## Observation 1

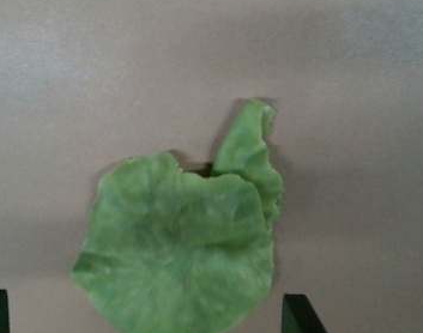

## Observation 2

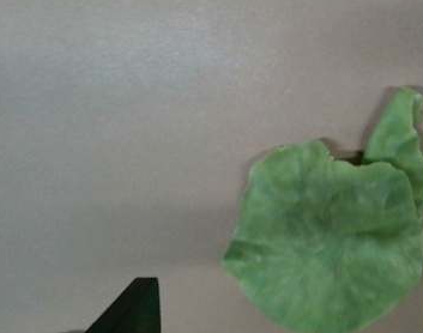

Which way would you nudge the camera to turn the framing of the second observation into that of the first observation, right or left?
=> right
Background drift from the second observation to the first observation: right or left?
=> left
